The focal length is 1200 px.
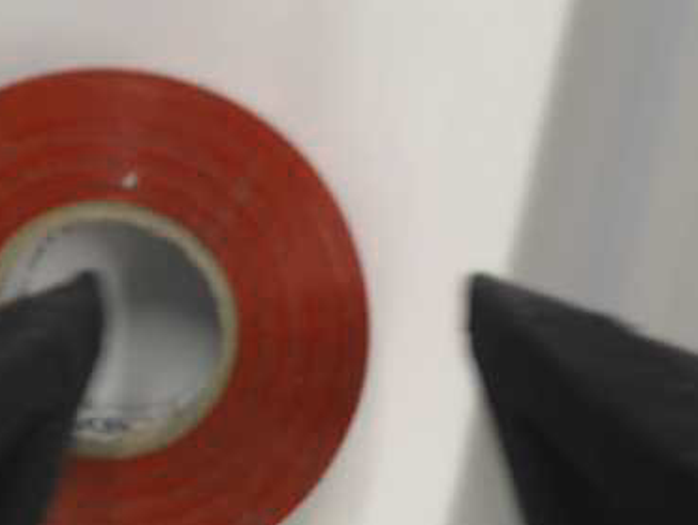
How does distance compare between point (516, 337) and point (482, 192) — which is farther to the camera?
point (482, 192)

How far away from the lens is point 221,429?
0.547 ft

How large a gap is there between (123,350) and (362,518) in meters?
0.047

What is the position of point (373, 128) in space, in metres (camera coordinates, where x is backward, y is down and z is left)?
(-0.189, -0.021, -0.004)

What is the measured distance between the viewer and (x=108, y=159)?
0.524 ft

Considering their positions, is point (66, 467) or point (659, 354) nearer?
point (659, 354)

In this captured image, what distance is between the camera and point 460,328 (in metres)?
0.192

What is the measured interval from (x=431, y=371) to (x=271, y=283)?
0.040 metres

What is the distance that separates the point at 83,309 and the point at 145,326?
0.032 metres

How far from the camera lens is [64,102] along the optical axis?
0.159m

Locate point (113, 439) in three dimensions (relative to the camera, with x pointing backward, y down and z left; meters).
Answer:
(-0.167, 0.025, 0.033)

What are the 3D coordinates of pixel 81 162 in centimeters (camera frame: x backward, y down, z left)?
(-16.0, -1.3, 3.6)

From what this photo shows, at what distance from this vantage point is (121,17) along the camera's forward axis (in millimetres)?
185

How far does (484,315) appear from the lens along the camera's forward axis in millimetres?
159

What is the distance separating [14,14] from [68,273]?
4.2 cm

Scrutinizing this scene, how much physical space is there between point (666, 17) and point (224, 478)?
9.7 centimetres

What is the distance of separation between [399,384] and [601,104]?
54 millimetres

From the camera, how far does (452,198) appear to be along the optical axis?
0.190 m

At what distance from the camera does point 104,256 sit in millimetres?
184

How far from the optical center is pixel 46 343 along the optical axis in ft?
0.449
